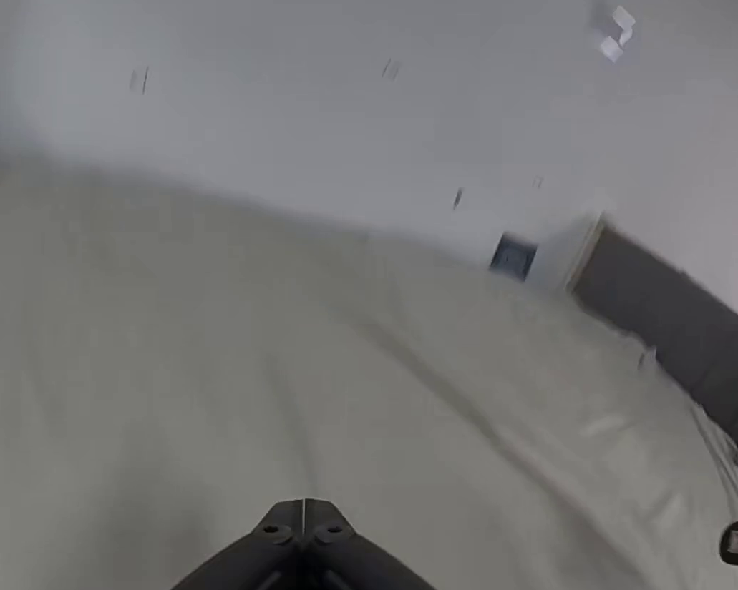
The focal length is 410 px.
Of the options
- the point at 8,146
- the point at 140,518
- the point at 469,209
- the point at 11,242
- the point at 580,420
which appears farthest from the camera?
the point at 469,209

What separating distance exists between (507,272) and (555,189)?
0.340 metres

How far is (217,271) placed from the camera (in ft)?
2.082

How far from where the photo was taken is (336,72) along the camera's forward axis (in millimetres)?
979

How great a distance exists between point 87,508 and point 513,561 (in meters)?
0.415

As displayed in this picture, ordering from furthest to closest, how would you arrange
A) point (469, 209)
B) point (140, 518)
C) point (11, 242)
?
point (469, 209) → point (11, 242) → point (140, 518)

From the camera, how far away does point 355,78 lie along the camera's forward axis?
1.001 metres

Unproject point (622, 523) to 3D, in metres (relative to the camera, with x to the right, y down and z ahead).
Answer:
(0.392, 0.321, 0.474)

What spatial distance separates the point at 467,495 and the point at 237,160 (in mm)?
961

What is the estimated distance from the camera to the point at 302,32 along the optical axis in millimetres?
906

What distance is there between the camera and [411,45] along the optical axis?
38.99 inches

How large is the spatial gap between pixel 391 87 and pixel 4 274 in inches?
39.34

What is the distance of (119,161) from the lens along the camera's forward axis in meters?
0.924

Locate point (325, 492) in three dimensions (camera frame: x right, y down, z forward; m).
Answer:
(-0.037, 0.186, 0.353)

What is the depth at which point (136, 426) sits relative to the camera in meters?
0.321

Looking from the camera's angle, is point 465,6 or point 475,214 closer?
point 465,6

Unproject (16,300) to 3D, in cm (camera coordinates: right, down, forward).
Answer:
(-42.5, -0.2, 37.0)

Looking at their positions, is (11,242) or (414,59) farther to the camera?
(414,59)

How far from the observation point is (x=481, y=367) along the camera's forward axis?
70.8cm

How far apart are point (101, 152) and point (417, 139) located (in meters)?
0.881

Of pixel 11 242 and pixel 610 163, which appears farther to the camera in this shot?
pixel 610 163

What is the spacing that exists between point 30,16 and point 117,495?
1198 mm

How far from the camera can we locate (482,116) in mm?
1137
